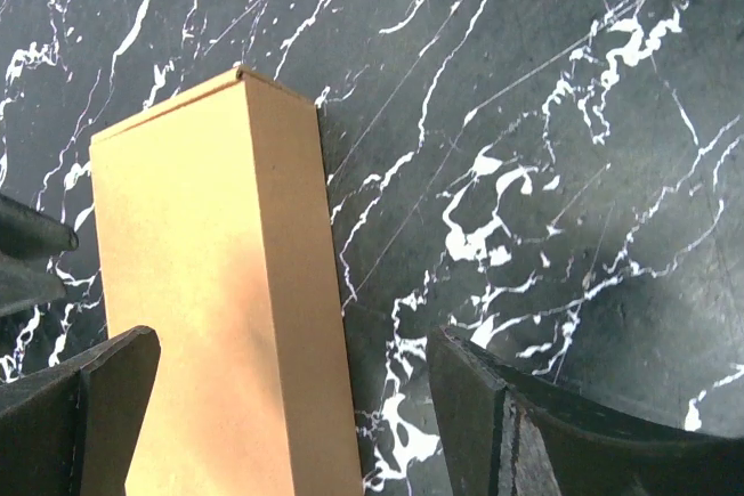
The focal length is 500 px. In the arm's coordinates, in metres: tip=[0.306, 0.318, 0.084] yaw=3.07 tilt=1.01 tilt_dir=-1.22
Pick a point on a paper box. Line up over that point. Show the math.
Paper box: at (218, 308)
Where the gripper would land: (383, 321)
Error right in the picture ~ -0.044 m
Error up in the picture ~ 0.007 m
Picture right, in the arm's axes = (cos(yaw), sin(yaw)) = (cos(3.07), sin(3.07)) = (-0.997, 0.072)
Picture up, in the arm's axes = (-sin(yaw), cos(yaw)) = (-0.072, -0.997)
Move = error right * picture right + error up * picture up = -0.044 * (-0.997, 0.072) + 0.007 * (-0.072, -0.997) = (0.043, -0.010) m
Target = tip + move = (0.306, 0.318) + (0.043, -0.010) = (0.349, 0.308) m
Distance to move = sqrt(0.043**2 + (-0.010)**2) = 0.044 m
Lined up already (within 0.02 m)? 0.044 >= 0.02, so no
